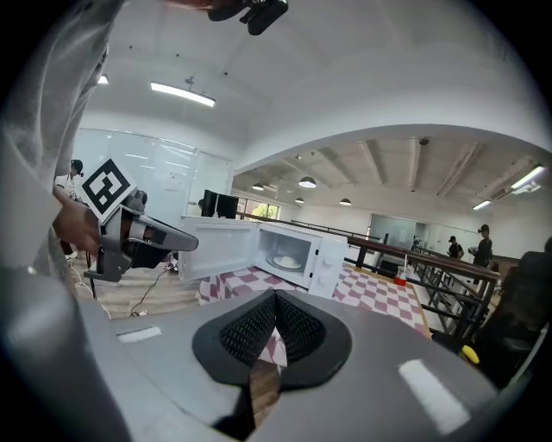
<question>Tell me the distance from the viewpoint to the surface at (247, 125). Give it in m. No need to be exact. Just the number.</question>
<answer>3.1</answer>
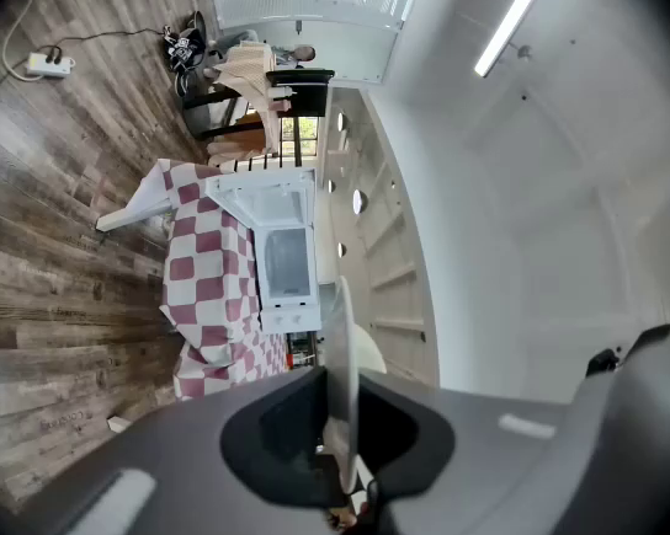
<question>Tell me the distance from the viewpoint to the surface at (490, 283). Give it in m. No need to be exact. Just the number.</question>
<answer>1.9</answer>
